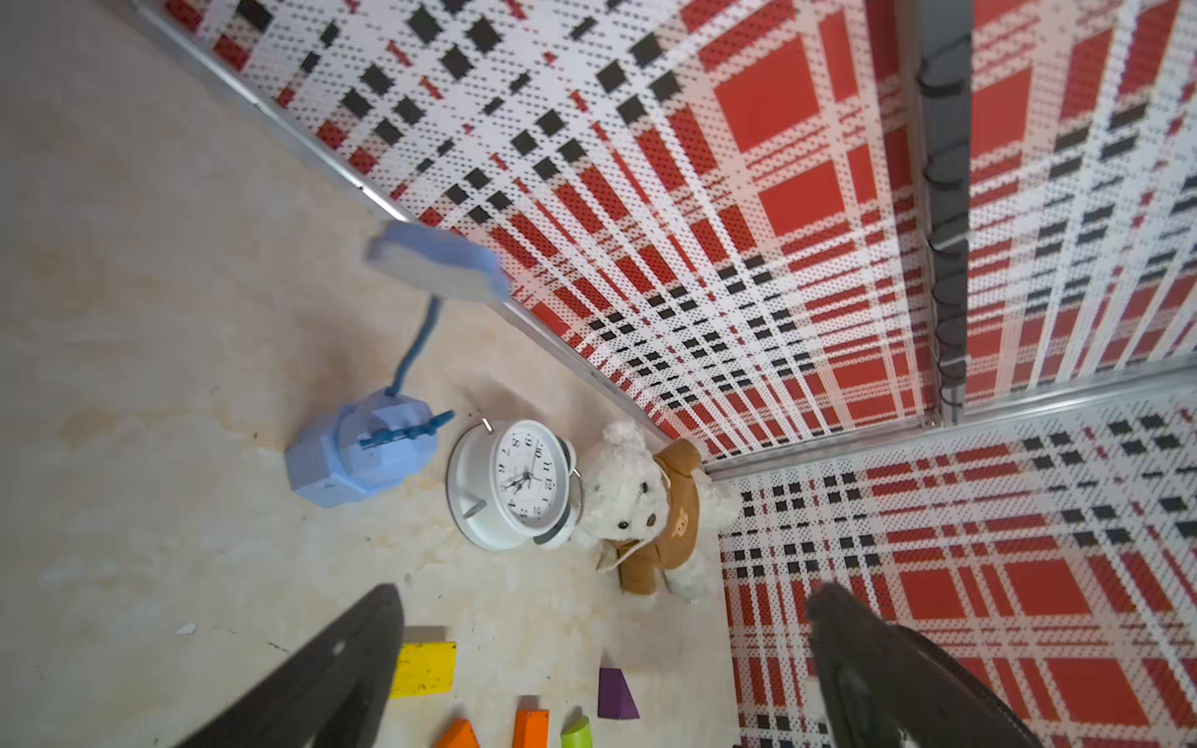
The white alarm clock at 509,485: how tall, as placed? 2.1 inches
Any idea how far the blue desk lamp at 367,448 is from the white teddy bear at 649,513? 12.5 inches
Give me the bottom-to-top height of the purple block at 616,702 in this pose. 1.0 inches
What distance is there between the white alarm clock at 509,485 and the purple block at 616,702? 10.3 inches
